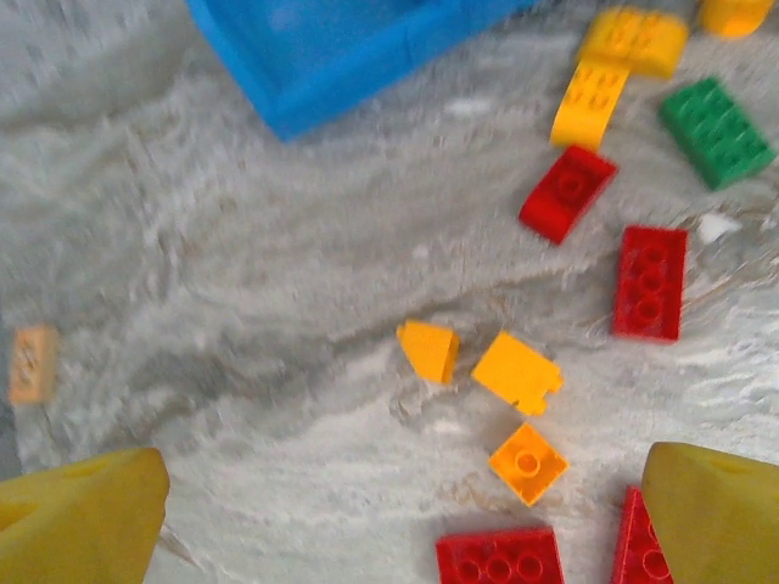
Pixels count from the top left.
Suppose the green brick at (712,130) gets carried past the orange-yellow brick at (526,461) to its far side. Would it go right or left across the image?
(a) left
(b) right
a
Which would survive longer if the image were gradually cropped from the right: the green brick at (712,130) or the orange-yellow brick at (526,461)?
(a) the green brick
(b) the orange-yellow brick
b
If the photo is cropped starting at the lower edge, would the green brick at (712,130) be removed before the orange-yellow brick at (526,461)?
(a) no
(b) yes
a
